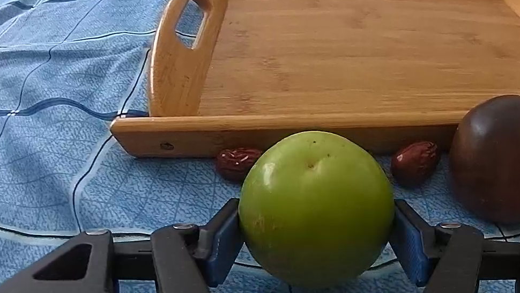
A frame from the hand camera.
**Quick one: depth of the green apple @ [316, 205]? Tell me briefly.**
Along the camera's viewing axis, the green apple @ [316, 205] is 11.9 cm out.

**What would you say the width of the green apple @ [316, 205] is? Tell me briefly.**
The green apple @ [316, 205] is approximately 5.2 cm in width.

